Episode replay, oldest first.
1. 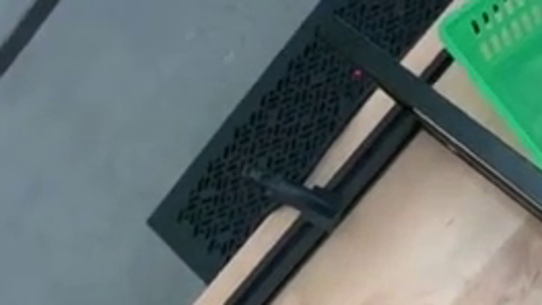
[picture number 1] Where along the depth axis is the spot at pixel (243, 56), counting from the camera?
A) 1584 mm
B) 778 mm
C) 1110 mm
A)

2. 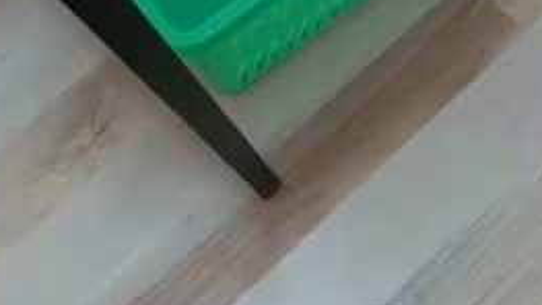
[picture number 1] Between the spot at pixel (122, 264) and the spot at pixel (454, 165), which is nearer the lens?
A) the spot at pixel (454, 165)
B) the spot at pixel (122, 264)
A)

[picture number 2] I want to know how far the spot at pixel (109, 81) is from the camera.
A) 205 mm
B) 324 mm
B)

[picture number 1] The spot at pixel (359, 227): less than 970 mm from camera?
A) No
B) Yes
B)

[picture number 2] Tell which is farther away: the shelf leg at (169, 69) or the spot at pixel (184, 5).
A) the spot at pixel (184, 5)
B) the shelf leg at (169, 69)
A)

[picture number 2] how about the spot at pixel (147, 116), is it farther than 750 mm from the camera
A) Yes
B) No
B)

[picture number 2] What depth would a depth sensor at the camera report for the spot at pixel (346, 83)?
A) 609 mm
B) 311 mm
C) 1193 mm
B)

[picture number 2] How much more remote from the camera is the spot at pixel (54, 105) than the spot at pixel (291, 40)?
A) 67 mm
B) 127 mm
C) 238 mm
A)

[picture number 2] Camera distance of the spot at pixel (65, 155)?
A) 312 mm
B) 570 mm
A)

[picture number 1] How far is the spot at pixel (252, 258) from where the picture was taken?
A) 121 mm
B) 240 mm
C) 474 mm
C)

